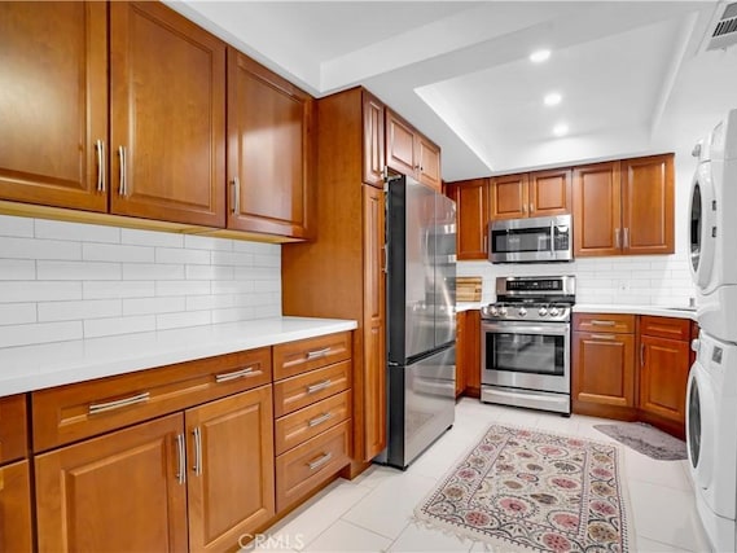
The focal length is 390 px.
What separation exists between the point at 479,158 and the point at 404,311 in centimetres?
182

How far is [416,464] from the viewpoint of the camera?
2.47 metres

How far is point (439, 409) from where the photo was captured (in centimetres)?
279

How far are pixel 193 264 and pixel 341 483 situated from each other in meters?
1.47

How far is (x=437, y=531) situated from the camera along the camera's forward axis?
5.89 ft

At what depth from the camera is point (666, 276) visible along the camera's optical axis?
349cm

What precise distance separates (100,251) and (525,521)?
2283 millimetres

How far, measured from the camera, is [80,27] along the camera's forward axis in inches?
51.9

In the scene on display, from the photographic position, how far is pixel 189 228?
182 cm

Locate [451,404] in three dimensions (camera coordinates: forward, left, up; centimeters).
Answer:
(298, -64, -98)

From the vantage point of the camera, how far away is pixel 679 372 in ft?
9.14

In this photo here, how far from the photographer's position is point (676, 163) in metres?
3.38

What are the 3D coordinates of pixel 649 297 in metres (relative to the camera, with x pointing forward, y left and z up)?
(3.56, -2.58, -0.19)

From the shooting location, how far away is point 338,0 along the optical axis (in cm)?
178

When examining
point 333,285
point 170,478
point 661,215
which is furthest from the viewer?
point 661,215

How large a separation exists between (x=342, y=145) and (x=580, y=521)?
229 cm

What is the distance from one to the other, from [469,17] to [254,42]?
101cm

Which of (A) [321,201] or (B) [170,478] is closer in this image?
(B) [170,478]

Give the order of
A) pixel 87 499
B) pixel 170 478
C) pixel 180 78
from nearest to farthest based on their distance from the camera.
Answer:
pixel 87 499
pixel 170 478
pixel 180 78

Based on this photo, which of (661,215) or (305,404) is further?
(661,215)

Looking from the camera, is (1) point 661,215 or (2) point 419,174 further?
(1) point 661,215

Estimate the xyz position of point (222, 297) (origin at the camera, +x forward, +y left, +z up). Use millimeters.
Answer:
(2167, 811, -115)

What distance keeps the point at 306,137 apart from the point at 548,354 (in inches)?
106
